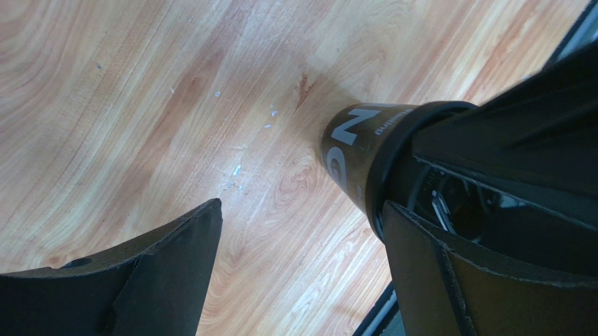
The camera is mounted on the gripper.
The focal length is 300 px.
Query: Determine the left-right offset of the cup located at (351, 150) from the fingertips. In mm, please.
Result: About 29 mm to the right.
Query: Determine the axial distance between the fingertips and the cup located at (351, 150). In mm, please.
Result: 43 mm in the pointing direction.
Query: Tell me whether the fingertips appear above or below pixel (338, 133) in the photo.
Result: The fingertips appear below pixel (338, 133) in the photo.
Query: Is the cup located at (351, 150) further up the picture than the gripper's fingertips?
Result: Yes.
